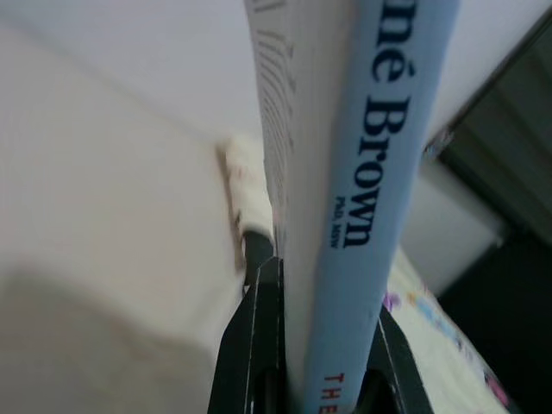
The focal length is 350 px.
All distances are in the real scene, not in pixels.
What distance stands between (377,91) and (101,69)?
916 millimetres

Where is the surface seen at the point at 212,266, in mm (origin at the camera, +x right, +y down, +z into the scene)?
(-91, 84, 485)

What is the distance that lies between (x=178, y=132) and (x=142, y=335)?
62.3 centimetres

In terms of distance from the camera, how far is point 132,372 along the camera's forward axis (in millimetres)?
283

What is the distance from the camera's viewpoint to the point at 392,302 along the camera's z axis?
2.026ft

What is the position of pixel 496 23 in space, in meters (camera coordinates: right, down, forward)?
(0.542, -0.451, 0.862)

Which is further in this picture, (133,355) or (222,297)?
(222,297)

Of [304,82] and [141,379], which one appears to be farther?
[141,379]

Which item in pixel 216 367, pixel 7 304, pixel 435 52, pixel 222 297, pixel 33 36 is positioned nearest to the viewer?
pixel 435 52

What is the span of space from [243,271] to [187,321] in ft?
0.53

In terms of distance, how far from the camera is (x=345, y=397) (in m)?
0.06

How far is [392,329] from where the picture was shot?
0.07 meters

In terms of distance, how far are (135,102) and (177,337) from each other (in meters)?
0.65

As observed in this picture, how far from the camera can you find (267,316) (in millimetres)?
72

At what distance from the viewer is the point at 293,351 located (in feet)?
0.20

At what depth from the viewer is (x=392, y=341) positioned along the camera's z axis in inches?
2.81

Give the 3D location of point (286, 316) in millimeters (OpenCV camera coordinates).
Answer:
(2, 22, 68)

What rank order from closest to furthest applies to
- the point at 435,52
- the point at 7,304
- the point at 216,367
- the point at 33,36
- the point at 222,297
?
the point at 435,52 → the point at 216,367 → the point at 7,304 → the point at 222,297 → the point at 33,36

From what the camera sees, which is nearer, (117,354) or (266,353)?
(266,353)

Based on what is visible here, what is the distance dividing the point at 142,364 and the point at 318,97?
1.033ft

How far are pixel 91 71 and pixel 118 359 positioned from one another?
2.425 feet

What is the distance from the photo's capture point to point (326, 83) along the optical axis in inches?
1.72

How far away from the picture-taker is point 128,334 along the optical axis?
1.022ft
